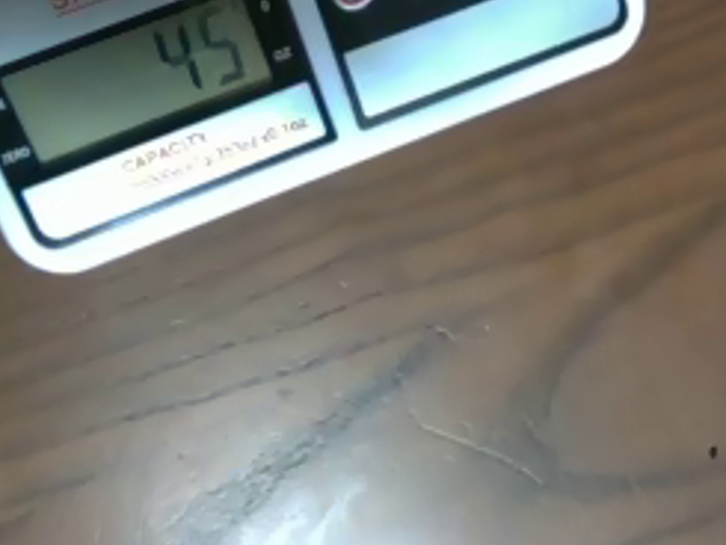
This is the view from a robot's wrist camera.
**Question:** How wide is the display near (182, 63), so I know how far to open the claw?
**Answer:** ~1.9cm

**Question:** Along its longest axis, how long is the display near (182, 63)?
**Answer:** ~5.1cm

